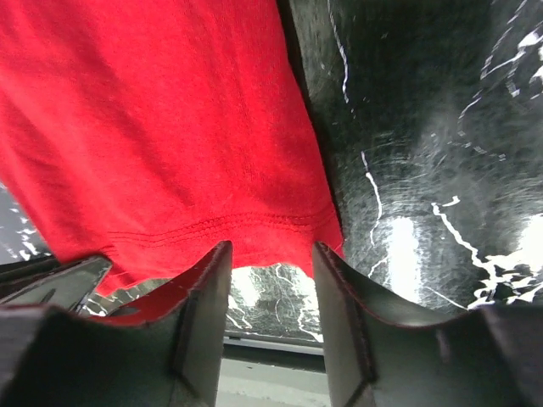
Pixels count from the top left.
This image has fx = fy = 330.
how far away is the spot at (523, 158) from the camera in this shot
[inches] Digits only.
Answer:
4.8
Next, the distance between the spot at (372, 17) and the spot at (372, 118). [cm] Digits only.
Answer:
3.5
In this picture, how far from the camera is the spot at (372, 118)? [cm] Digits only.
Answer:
12.8
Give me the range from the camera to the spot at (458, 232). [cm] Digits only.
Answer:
14.9
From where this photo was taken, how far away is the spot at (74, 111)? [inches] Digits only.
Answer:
5.6
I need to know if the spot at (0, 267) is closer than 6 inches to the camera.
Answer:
No
